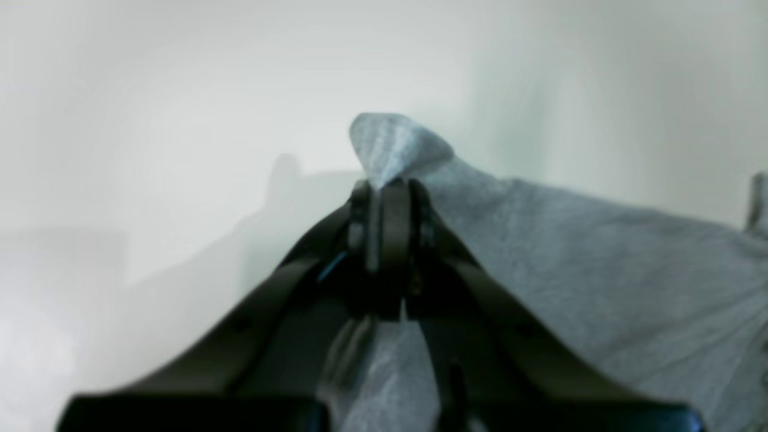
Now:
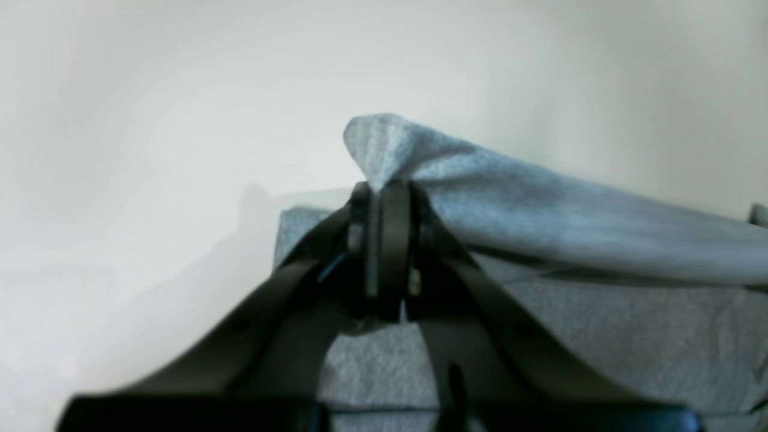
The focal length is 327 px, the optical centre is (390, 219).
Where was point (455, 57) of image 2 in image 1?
[453, 103]
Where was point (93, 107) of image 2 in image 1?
out of view
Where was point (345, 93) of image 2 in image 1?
[317, 155]
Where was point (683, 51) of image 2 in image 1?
[712, 83]
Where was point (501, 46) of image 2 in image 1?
[509, 86]
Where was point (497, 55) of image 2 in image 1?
[503, 98]
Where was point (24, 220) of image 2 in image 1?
out of view
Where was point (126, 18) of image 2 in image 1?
[22, 72]
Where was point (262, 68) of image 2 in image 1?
[208, 129]
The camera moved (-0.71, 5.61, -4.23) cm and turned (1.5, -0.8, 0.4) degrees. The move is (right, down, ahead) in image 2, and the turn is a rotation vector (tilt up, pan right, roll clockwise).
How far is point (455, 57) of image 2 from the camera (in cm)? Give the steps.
In image 1: (453, 103)
Lens distortion: small
Without the rotation = (453, 103) rotated by (-1.5, 0.8, -0.4) degrees = (456, 112)
Shift in y = 112 - 57 = 55 px
Pixels from centre = 112 - 219 = -107 px
Depth = (focal length * move down - pixels from centre * move ahead) / shift = (327 * 5.61 - (-107) * (-4.23)) / 55 = (1834.47 - 452.61) / 55 = 1381.86 / 55 = 25.1 cm
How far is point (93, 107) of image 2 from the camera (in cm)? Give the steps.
In image 1: out of view, so can't triangulate
Depth ≈ 17.7 cm
